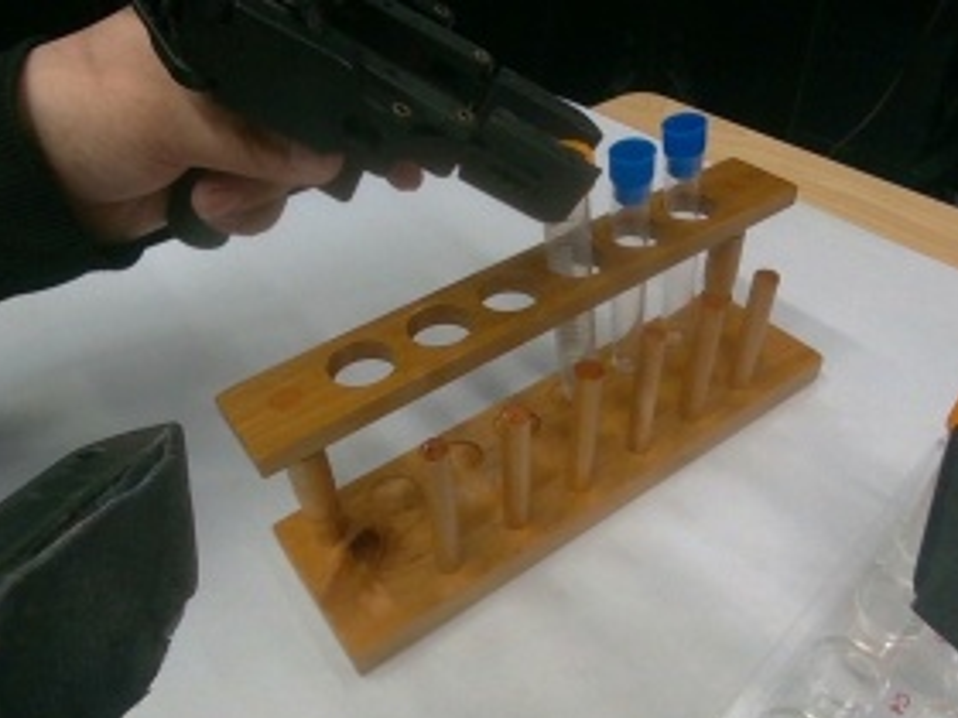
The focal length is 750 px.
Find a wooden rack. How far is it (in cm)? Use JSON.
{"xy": [405, 541], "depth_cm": 27.4}
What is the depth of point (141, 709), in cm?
24.8
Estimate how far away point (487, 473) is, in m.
0.29
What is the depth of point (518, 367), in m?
0.36
